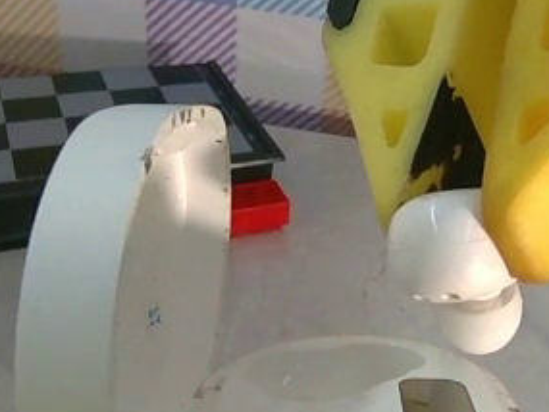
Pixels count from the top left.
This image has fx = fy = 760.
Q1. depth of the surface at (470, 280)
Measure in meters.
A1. 0.09 meters

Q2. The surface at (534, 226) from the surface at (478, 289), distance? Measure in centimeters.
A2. 1 centimeter

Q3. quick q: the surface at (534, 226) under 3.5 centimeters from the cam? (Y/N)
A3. N

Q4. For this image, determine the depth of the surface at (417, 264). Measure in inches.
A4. 3 inches

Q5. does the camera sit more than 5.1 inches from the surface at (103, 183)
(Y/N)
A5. N

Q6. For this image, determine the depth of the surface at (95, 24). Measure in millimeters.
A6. 748 millimeters

